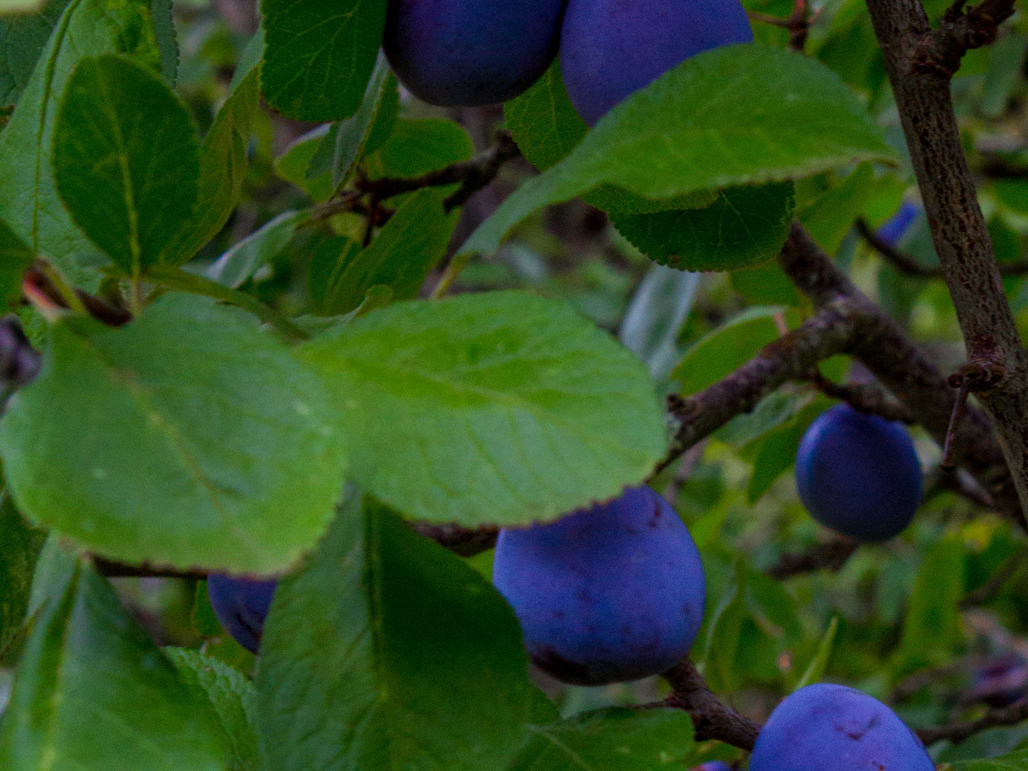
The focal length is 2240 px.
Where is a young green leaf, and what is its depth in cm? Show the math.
Pixel: (708, 134)
Edge pixels: (468, 240), (852, 95)
Apparent span = sqrt((852 - 468)^2 + (240 - 95)^2) = 410 px
True span ≈ 4.8 cm
Distance = focal length * true span / apparent span = 2240 * 4.8 / 410 = 26.2 cm
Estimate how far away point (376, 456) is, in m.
0.243
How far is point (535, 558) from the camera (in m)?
0.313
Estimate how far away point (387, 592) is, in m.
0.269
